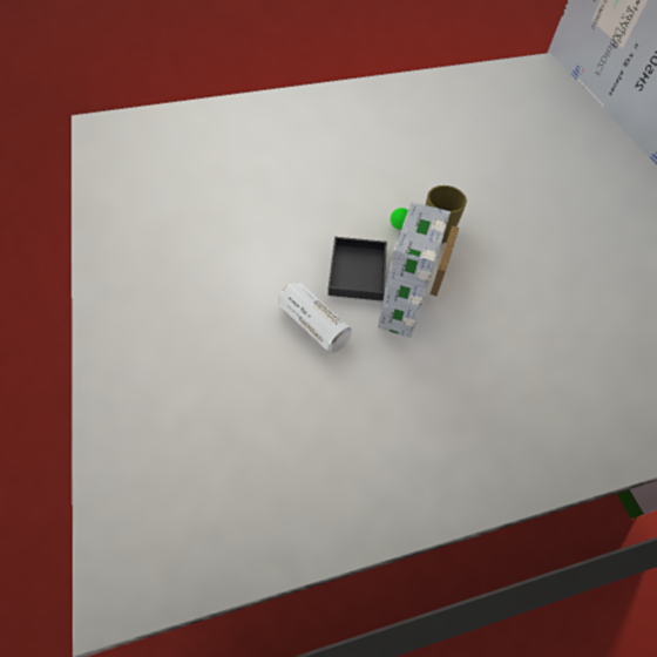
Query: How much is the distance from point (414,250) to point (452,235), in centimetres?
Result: 22 centimetres
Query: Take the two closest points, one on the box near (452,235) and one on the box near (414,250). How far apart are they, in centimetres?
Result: 1 centimetre
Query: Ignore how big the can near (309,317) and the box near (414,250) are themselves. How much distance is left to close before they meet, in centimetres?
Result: 5 centimetres
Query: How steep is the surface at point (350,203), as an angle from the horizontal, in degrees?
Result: 0°
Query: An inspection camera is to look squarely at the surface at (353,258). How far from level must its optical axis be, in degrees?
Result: 90°
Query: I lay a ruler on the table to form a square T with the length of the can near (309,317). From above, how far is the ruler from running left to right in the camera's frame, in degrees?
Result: 46°
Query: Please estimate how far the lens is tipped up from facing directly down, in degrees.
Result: 33°
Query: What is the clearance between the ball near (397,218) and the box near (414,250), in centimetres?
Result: 12 centimetres
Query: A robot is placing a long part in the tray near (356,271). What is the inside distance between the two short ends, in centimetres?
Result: 12 centimetres
